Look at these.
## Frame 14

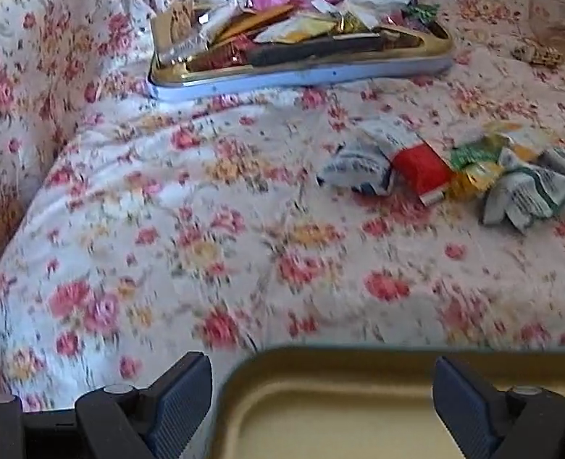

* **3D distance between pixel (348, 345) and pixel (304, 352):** 0.025 m
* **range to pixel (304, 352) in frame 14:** 0.286 m
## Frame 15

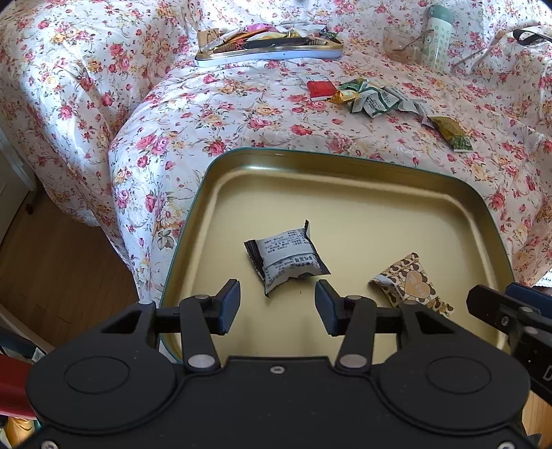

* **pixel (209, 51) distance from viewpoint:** 0.416 m
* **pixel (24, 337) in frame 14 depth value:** 0.328 m
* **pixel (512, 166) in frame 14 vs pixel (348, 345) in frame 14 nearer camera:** Pixel (348, 345) in frame 14
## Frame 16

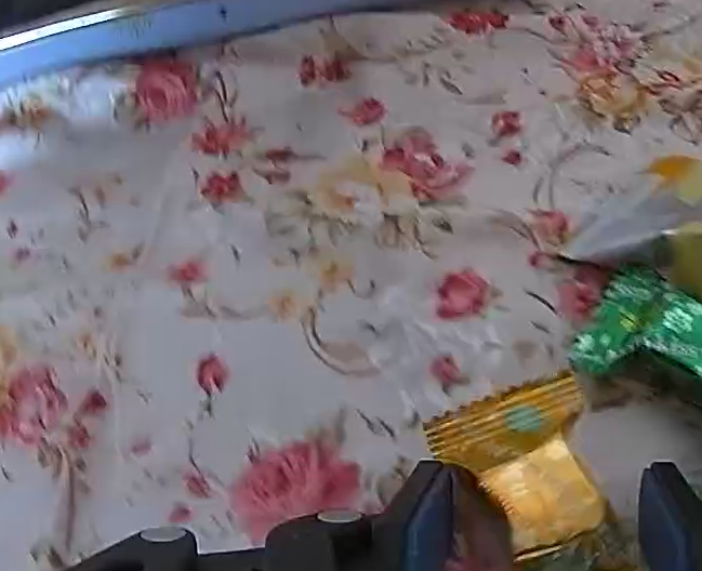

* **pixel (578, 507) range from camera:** 0.144 m
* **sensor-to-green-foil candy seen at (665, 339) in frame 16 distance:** 0.169 m
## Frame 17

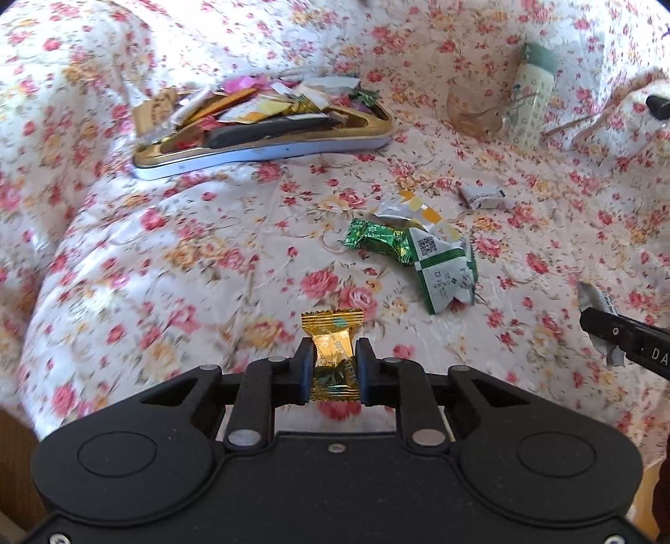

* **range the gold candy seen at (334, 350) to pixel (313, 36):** 0.454 m
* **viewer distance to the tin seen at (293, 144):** 0.301 m
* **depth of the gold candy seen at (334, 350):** 0.144 m
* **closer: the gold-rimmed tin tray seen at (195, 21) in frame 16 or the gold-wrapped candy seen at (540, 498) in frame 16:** The gold-wrapped candy
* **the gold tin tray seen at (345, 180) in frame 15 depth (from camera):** 0.273 m
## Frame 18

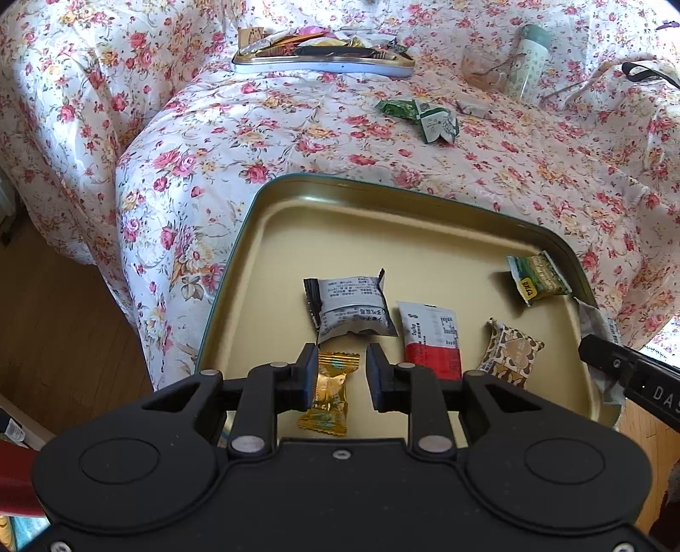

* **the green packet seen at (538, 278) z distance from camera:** 0.255 m
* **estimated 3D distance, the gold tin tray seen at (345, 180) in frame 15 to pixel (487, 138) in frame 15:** 0.299 m
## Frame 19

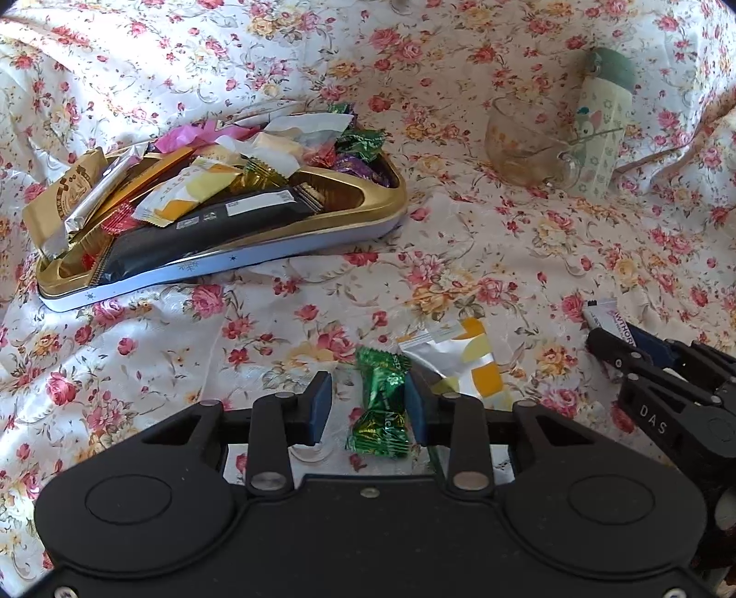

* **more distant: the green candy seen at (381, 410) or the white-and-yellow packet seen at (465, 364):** The white-and-yellow packet
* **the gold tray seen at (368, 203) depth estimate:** 0.219 m
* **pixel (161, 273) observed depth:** 0.192 m
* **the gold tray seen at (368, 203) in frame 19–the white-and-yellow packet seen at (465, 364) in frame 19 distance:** 0.118 m
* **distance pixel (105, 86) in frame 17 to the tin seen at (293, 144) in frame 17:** 0.274 m
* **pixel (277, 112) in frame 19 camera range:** 0.274 m
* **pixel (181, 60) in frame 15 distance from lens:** 0.466 m
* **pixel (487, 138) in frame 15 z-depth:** 0.310 m
